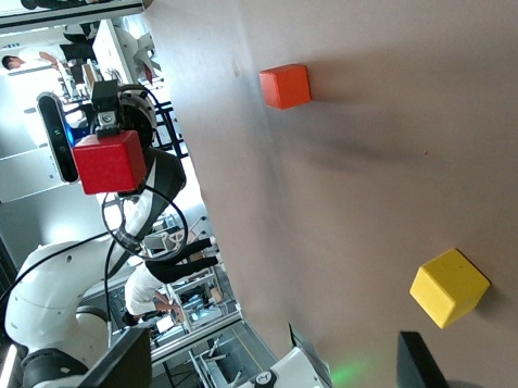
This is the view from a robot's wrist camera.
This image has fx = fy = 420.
Question: how far is the block @ (450, 286) in front of gripper along the direction its pointing
Answer in cm. Format: JSON
Answer: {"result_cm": 22.6}

Question: sideways move needed to align with the block @ (450, 286)? Answer in cm. Format: JSON Count right as positive.
Answer: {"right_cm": 14.8}

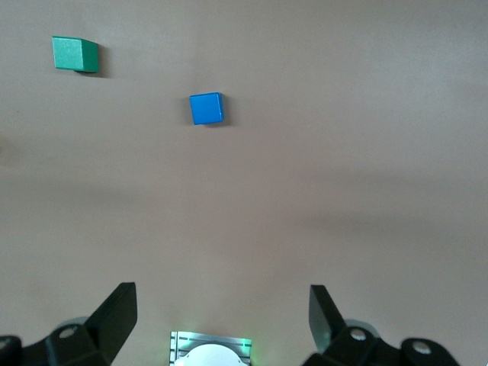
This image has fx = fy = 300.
Question: how far is the blue block @ (207, 107) in front of gripper along the direction its pointing
Answer in cm. Format: JSON
Answer: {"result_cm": 36.1}

Question: sideways move needed to align with the blue block @ (207, 107)? Answer in cm. Format: JSON Use signs: + is right.
Answer: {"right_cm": -5.1}

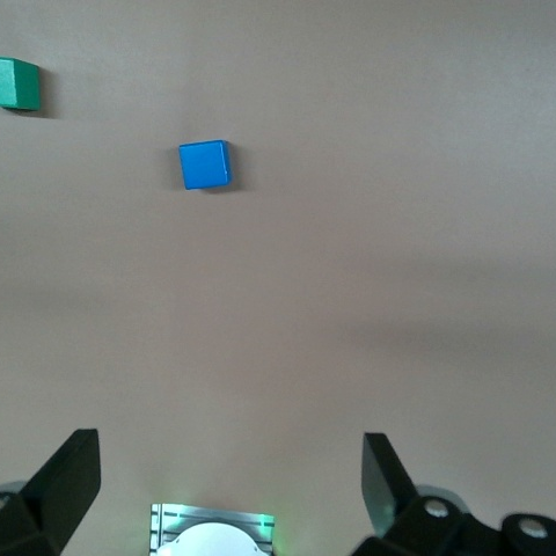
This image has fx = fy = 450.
Question: how far is the blue block @ (205, 161) in front of gripper along the direction its pointing
Answer in cm. Format: JSON
Answer: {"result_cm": 35.9}

Question: sideways move needed to align with the blue block @ (205, 161)? Answer in cm. Format: JSON Use signs: + is right.
Answer: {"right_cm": -5.3}

